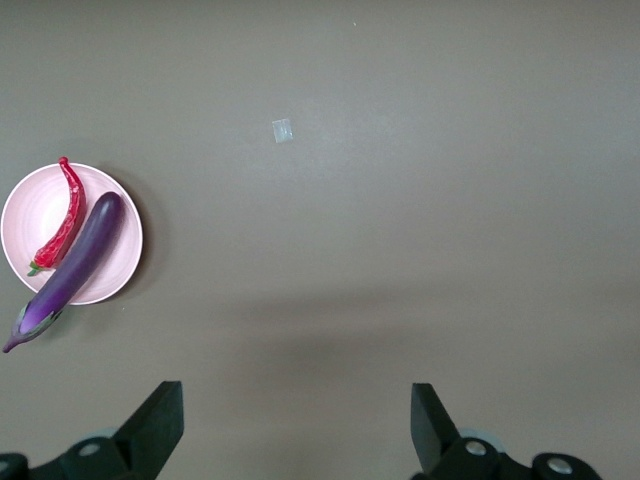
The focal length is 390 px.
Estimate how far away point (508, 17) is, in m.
0.517
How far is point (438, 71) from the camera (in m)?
0.527
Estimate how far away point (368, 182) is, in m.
0.544
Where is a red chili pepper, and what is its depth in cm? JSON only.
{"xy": [47, 257], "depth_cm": 53.6}
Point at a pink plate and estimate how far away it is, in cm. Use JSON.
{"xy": [36, 205], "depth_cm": 55.1}
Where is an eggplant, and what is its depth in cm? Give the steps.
Location: (101, 230)
Endpoints: (22, 342), (121, 198)
Span in the image = sqrt((121 - 22)^2 + (342 - 198)^2) = 175 px
True span: about 23.7 cm
Distance from the camera = focal length * true span / span in the image = 390 * 23.7 / 175 = 52.8 cm
